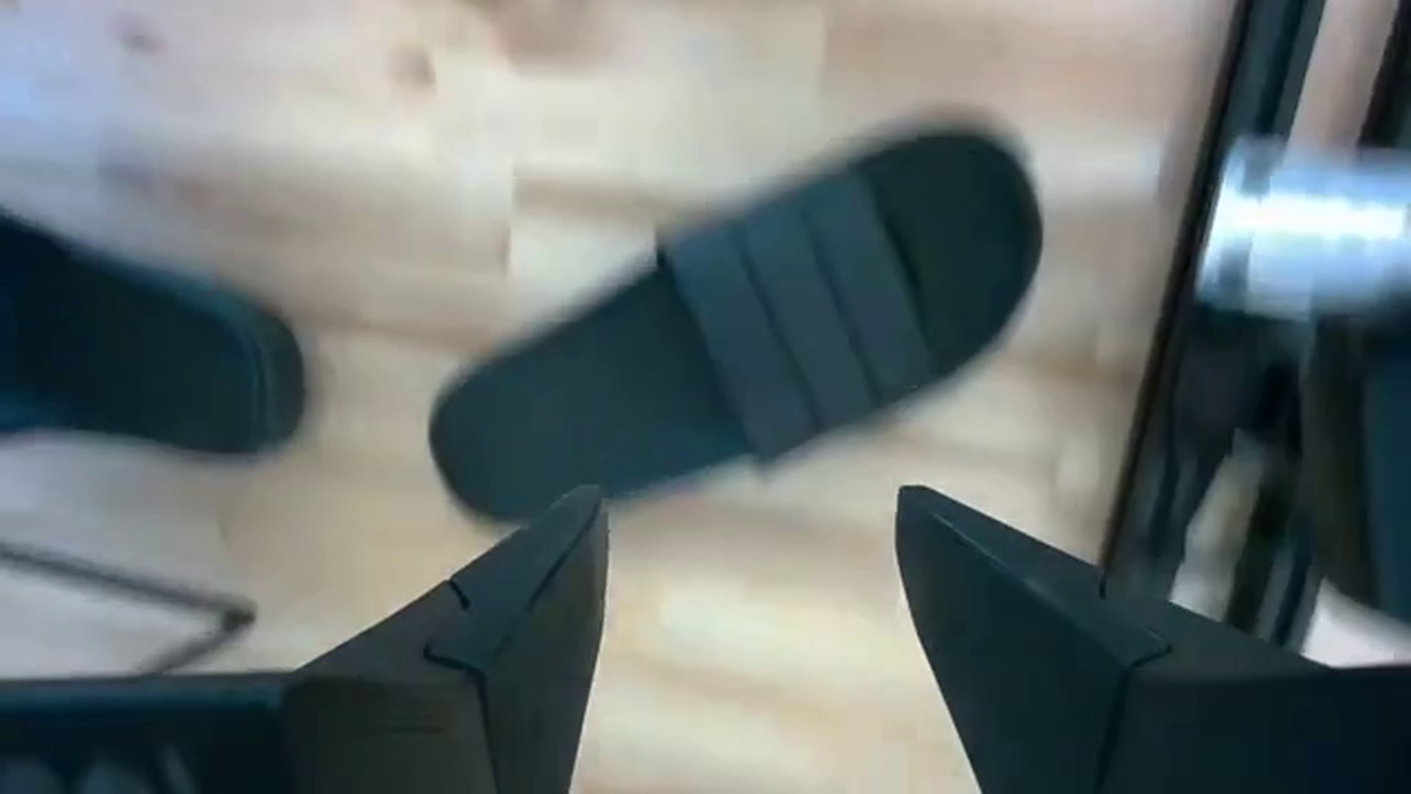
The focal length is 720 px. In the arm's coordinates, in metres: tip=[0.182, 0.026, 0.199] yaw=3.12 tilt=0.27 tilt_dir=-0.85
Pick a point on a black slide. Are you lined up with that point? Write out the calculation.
Black slide: pixel (825, 298)
Spot straight below the gripper: (813, 382)
Gap right in the image ≈ 0.003 m
Gap up in the image ≈ 0.029 m
Image right, in the arm's axes = (cos(yaw), sin(yaw)) = (cos(3.12), sin(3.12)) = (-1.000, 0.022)
Image up, in the arm's axes = (-sin(yaw), cos(yaw)) = (-0.022, -1.000)
Move = gap right × image right + gap up × image up = 0.003 × (-1.000, 0.022) + 0.029 × (-0.022, -1.000) = (-0.004, -0.029) m
Target = tip + move = (0.182, 0.026) + (-0.004, -0.029) = (0.178, -0.003) m
Distance to move = √((-0.004)² + (-0.029)²) = 0.029 m
Lined up (within 0.02 m)? 0.029 ≥ 0.02, so no
